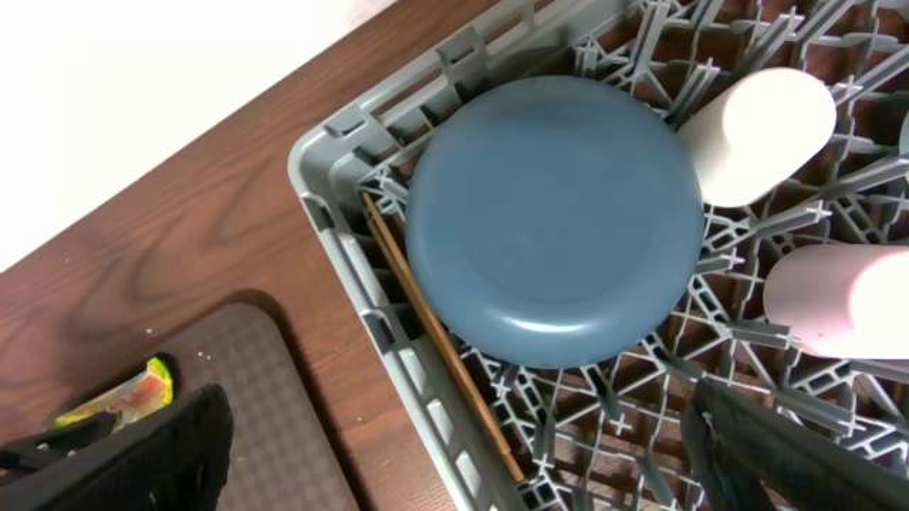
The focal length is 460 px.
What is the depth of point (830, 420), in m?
0.283
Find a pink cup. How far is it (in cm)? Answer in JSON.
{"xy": [838, 284], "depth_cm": 25.0}
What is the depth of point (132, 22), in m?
0.364
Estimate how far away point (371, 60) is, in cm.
43.4
